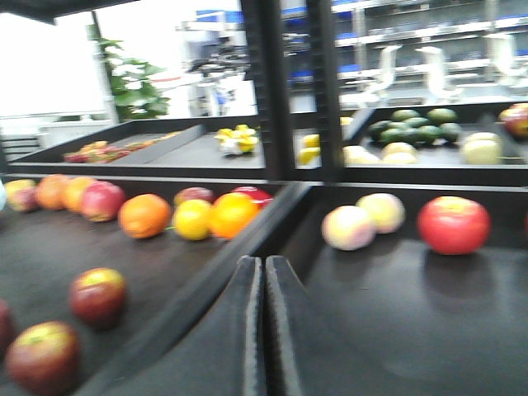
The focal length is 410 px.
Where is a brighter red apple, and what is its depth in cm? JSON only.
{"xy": [103, 197], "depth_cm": 95.9}
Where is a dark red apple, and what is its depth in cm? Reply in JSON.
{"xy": [97, 292], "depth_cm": 55.5}
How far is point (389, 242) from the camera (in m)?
0.724
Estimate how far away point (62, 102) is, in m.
2.043
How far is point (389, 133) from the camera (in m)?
1.250
